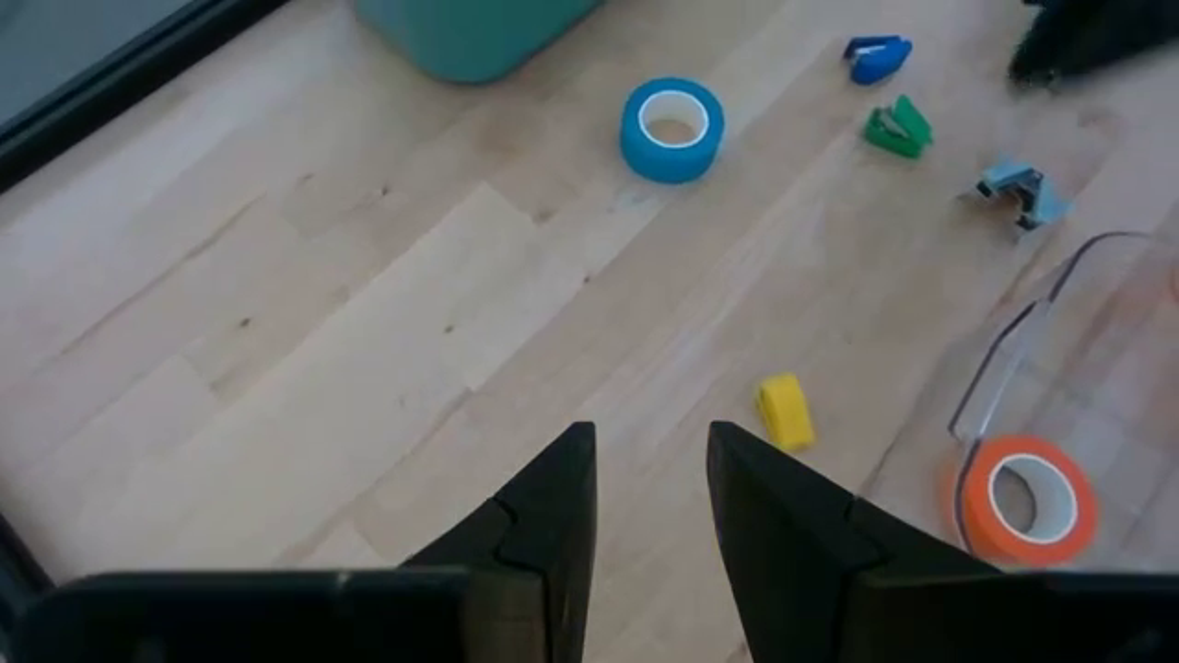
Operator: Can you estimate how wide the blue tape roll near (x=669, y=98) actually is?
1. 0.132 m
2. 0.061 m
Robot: 2.
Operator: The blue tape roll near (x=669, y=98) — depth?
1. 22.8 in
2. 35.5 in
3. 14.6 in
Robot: 3.
